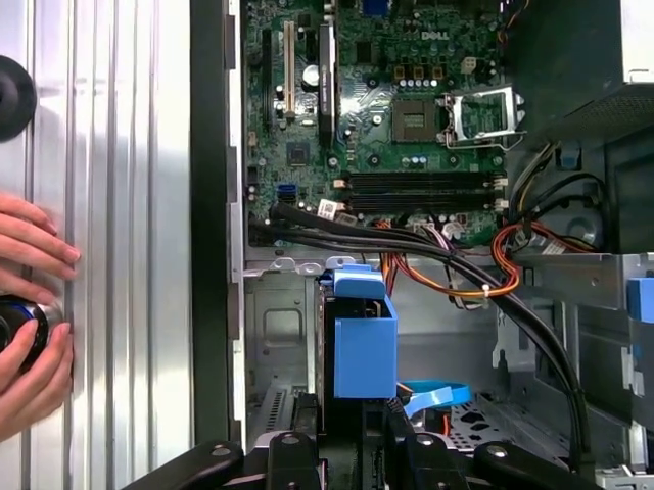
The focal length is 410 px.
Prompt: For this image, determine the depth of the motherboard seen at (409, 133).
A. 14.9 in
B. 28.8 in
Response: A

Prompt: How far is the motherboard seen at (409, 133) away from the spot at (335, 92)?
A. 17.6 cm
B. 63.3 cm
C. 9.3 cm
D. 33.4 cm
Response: C

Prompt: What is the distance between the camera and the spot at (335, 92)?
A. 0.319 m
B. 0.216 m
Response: A

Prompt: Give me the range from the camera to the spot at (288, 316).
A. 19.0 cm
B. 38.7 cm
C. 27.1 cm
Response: B

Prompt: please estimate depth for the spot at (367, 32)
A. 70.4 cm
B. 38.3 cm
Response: B

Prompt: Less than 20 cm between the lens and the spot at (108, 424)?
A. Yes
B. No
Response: B

